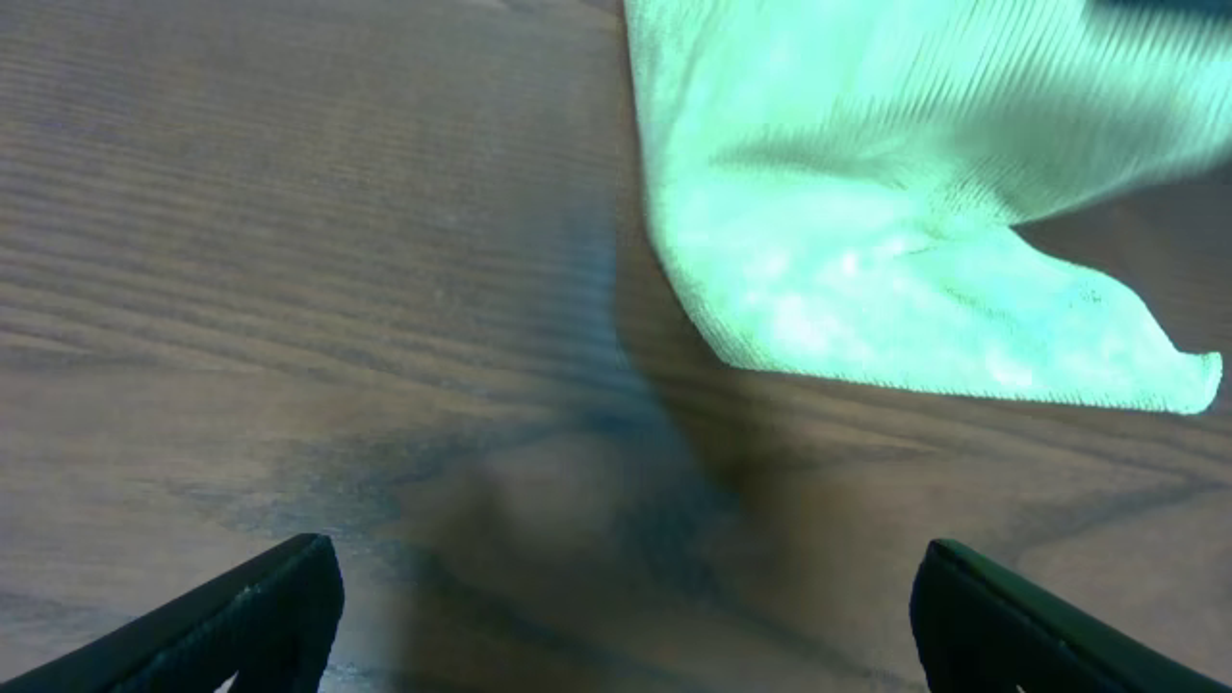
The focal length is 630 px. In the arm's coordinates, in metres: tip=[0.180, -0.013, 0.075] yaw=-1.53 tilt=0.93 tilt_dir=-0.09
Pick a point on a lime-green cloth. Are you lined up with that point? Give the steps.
Lime-green cloth: at (832, 247)
Where the gripper would land if lowered straight down: (561, 608)
Offset right in the picture ≈ 0.091 m
Offset up in the picture ≈ 0.123 m
Picture right, in the arm's axes = (cos(yaw), sin(yaw)) = (cos(-1.53), sin(-1.53)) = (0.041, -0.999)
Picture up, in the arm's axes = (-sin(yaw), cos(yaw)) = (0.999, 0.041)
Move = offset right × picture right + offset up × picture up = 0.091 × (0.041, -0.999) + 0.123 × (0.999, 0.041) = (0.127, -0.086) m
New position = tip + move = (0.180, -0.013) + (0.127, -0.086) = (0.307, -0.099) m
Distance to move = √(0.127² + (-0.086)²) = 0.153 m
Lined up (within 0.02 m)? 0.153 ≥ 0.02, so no
